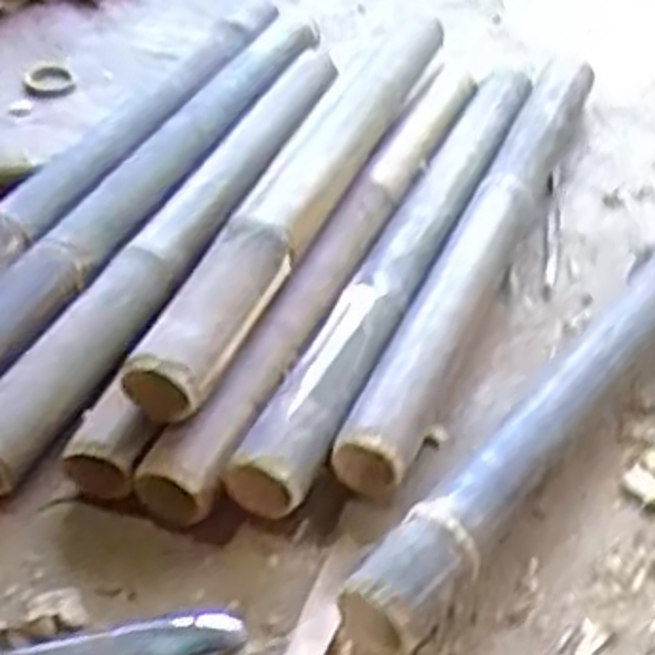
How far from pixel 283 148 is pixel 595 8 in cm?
60.1

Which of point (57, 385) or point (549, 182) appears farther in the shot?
point (549, 182)

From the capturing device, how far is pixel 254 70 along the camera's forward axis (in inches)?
45.38

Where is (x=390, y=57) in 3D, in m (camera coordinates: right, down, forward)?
(0.065, -0.274, 1.141)

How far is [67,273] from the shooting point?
0.905 m

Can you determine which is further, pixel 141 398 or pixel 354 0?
pixel 354 0

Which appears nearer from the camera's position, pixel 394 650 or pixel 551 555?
pixel 394 650

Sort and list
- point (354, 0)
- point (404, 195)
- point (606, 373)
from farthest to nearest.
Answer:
point (354, 0), point (404, 195), point (606, 373)

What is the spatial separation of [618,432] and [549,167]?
1.149ft

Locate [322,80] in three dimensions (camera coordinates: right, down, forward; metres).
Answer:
(-0.004, -0.248, 1.132)

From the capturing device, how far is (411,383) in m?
0.802

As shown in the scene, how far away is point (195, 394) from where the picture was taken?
0.752 metres

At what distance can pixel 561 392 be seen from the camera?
0.792 m

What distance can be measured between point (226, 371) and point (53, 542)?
0.161 metres

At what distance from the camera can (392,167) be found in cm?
101.1

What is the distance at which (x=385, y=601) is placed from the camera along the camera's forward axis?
650mm

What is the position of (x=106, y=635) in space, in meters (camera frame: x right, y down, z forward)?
(-0.138, 0.192, 0.692)

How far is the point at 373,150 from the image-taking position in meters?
1.022

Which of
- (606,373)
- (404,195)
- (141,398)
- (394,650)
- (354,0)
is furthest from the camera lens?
(354,0)

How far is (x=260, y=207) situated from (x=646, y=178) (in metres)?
0.429

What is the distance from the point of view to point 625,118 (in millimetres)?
1197

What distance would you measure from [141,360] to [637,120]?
0.695 metres

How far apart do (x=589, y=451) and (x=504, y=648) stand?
0.593 ft
